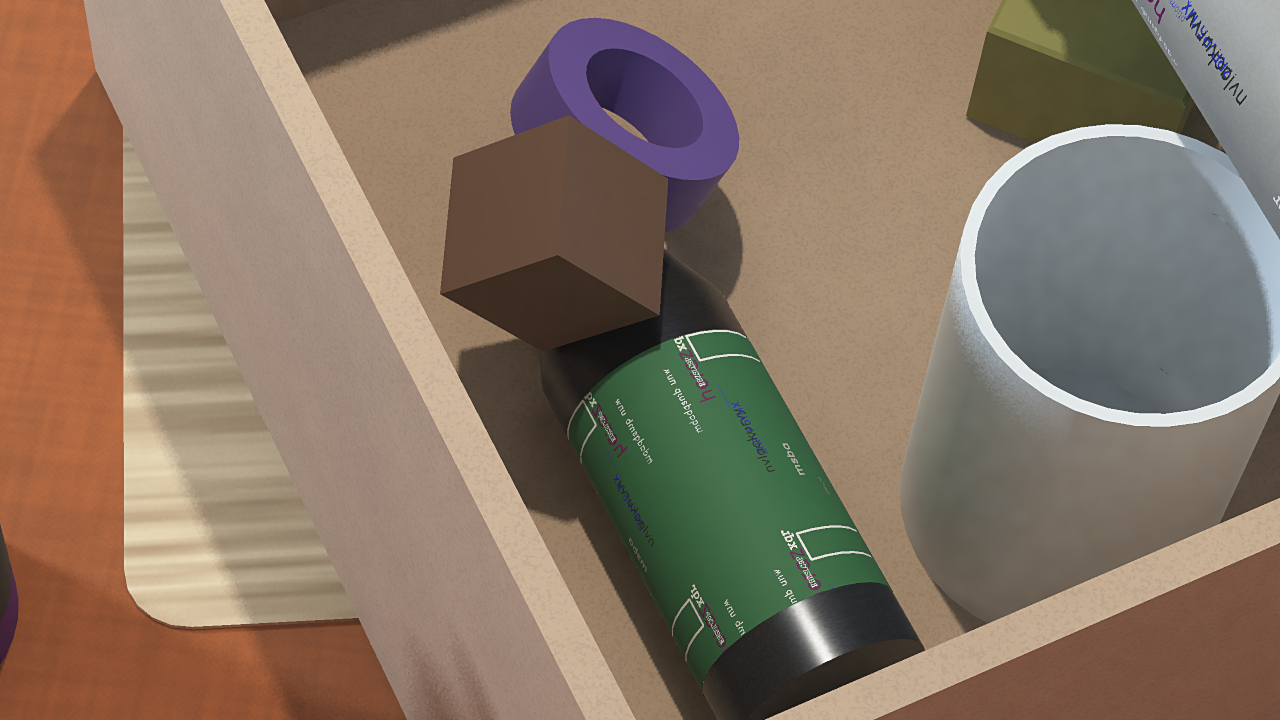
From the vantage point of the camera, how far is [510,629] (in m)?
0.569

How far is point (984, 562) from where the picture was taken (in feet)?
2.342

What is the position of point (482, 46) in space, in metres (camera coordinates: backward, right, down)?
(-0.810, -0.041, -0.081)

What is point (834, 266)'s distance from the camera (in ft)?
2.567

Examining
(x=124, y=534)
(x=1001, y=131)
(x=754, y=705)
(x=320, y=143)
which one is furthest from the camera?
(x=1001, y=131)

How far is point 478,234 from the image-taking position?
2.297 ft

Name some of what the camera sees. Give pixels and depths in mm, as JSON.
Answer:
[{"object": "bottle", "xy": [724, 506], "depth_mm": 694}, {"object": "mug", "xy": [1109, 321], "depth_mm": 744}]

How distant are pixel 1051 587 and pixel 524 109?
0.544 feet

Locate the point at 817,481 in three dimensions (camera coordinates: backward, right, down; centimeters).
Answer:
(-70.5, 4.0, 2.7)

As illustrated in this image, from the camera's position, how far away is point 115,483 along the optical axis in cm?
74.7

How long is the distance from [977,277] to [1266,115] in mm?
89

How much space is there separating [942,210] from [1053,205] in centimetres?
9.5

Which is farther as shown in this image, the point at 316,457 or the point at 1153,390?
the point at 1153,390

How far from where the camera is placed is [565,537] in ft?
2.430

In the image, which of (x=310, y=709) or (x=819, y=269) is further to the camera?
(x=819, y=269)

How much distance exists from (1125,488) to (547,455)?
15.1 cm

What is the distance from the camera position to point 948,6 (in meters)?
0.824

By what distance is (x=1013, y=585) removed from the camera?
0.715m
